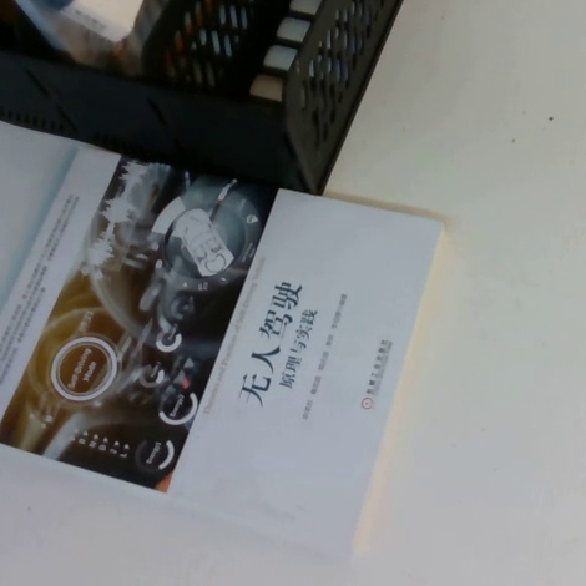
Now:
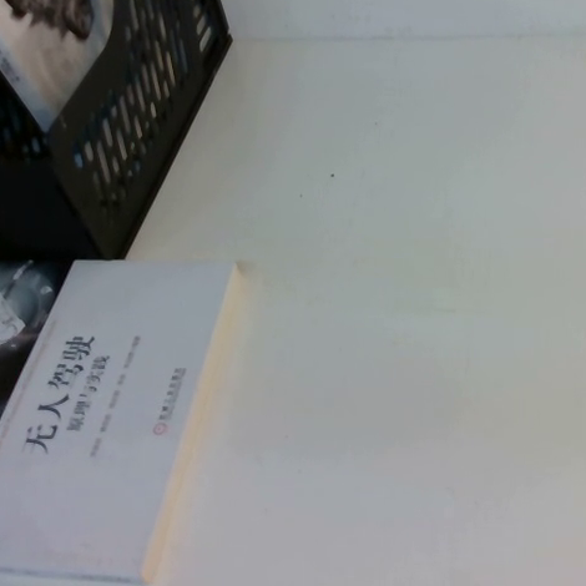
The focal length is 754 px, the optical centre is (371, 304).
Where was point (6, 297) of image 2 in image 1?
[213, 220]
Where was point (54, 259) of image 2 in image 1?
[258, 183]
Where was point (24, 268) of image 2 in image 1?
[228, 188]
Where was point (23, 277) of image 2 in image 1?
[228, 199]
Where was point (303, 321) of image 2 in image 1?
[510, 303]
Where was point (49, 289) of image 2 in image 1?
[255, 219]
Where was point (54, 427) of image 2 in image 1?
[267, 379]
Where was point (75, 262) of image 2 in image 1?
[279, 191]
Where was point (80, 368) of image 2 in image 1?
[289, 319]
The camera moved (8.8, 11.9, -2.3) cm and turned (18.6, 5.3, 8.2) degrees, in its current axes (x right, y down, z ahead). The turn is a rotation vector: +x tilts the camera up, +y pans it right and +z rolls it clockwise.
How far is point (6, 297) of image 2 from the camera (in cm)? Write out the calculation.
Same point in image 1: (213, 220)
Lens distortion: small
Without the rotation = (213, 220) rotated by (-18.6, -5.3, -8.2) degrees = (141, 498)
Disparity in y = 498 - 297 = 201 px
Pixels from centre = 498 - 304 = 194 px
Depth = (focal length · move down - pixels from centre · move ahead) / disparity = (754 · 11.9 - 194 · (-2.3)) / 201 = (8972.6 - (-446.2)) / 201 = 9418.8 / 201 = 46.9 cm
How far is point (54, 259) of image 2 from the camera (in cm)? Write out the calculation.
Same point in image 1: (258, 183)
Lens distortion: small
Without the rotation = (258, 183) rotated by (-18.6, -5.3, -8.2) degrees = (186, 452)
Disparity in y = 452 - 259 = 193 px
Pixels from centre = 452 - 304 = 148 px
Depth = (focal length · move down - pixels from centre · move ahead) / disparity = (754 · 11.9 - 148 · (-2.3)) / 193 = (8972.6 - (-340.4)) / 193 = 9313 / 193 = 48.3 cm
